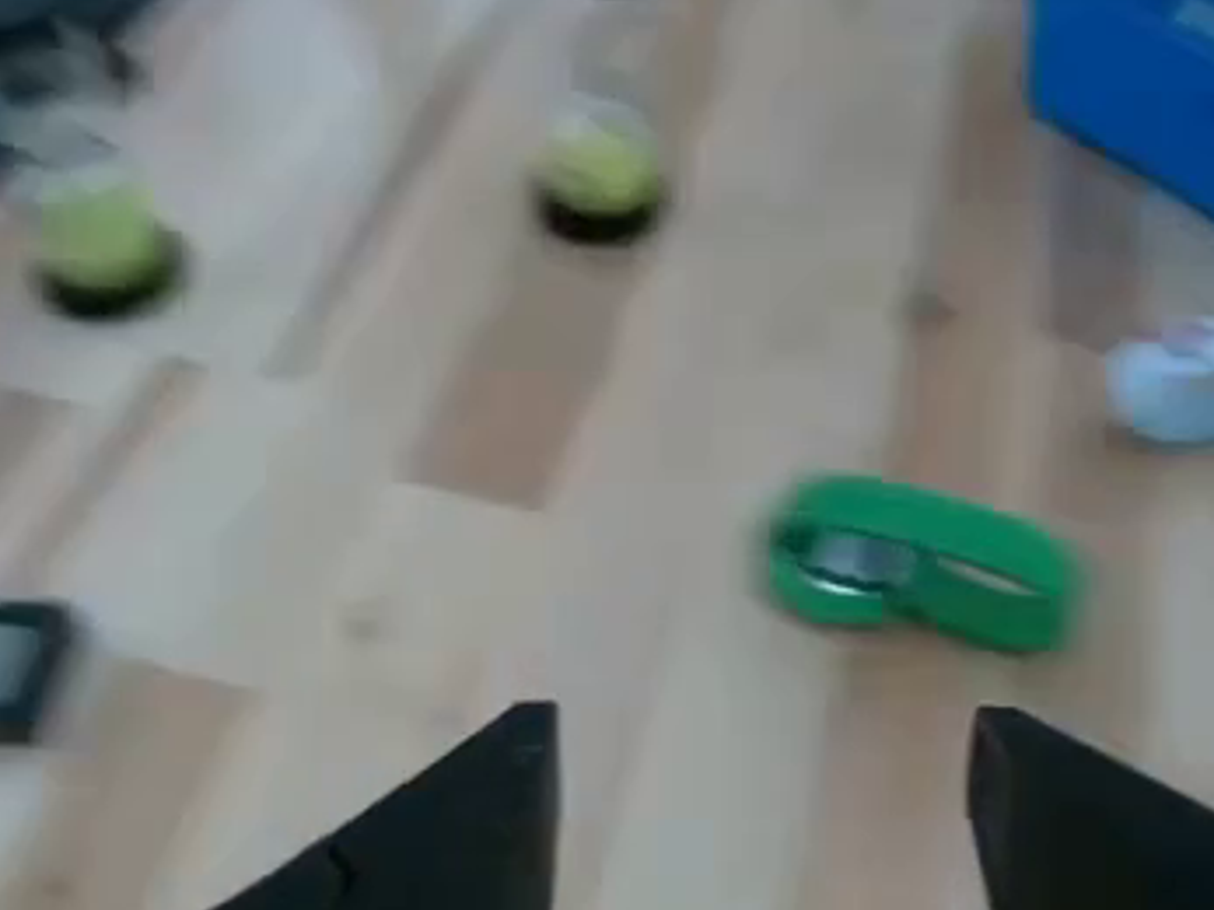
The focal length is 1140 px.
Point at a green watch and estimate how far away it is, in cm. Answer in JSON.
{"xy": [886, 551], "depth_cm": 29.5}
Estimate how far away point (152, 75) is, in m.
0.43
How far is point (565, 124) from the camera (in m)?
0.38
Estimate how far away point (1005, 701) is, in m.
0.30
